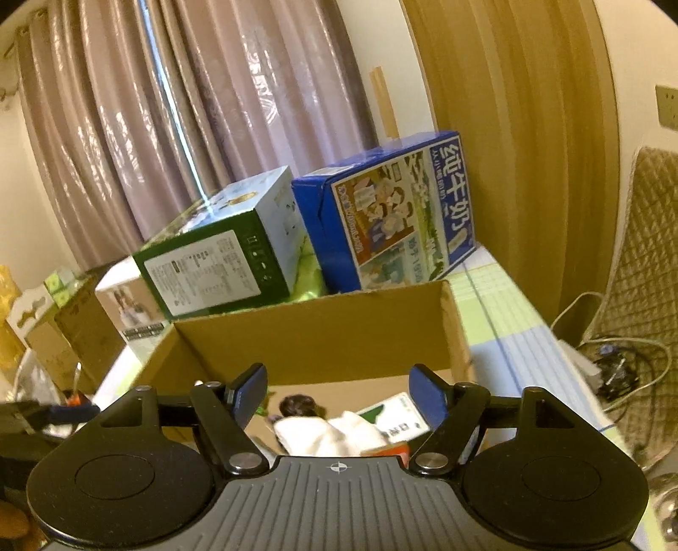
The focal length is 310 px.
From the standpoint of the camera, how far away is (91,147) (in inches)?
43.99

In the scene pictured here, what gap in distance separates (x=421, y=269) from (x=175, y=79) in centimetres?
133.8

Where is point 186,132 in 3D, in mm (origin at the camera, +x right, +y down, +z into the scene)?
(-661, -701, 1145)

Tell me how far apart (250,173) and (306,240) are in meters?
0.933

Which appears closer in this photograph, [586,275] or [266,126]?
[586,275]

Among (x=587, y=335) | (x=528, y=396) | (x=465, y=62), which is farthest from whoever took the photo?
(x=587, y=335)

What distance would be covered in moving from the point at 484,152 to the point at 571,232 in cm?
31.9

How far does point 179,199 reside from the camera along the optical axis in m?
1.328

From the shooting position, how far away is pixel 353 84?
1110mm

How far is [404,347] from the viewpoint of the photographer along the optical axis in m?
0.345

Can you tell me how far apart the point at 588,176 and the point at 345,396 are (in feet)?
2.335

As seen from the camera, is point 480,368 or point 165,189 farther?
point 165,189

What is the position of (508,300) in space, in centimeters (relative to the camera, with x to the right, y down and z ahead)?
(25.6, 1.0, 42.8)

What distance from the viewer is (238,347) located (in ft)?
1.236

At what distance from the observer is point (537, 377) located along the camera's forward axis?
0.307 m

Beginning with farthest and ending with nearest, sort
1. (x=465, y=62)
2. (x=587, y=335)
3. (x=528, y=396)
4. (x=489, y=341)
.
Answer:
(x=587, y=335) > (x=465, y=62) > (x=489, y=341) > (x=528, y=396)

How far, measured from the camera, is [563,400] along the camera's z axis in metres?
0.268

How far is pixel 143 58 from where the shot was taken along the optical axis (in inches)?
37.70

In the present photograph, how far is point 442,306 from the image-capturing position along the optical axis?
11.51 inches

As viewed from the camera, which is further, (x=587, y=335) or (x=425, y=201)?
(x=587, y=335)

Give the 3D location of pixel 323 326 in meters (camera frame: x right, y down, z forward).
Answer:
(-0.016, 0.036, 0.339)

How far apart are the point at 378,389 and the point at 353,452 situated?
13.1 centimetres

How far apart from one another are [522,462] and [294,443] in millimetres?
225
